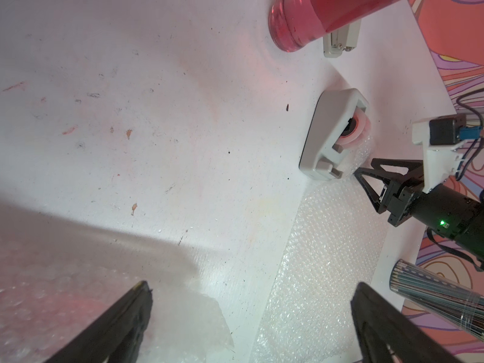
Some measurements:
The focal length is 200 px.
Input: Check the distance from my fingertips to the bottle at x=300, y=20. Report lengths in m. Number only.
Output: 0.235
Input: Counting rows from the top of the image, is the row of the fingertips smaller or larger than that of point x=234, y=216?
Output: larger
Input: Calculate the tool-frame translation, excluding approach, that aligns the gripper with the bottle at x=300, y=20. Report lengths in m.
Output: right 0.054, up 0.129
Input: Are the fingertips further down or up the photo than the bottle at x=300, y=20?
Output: down
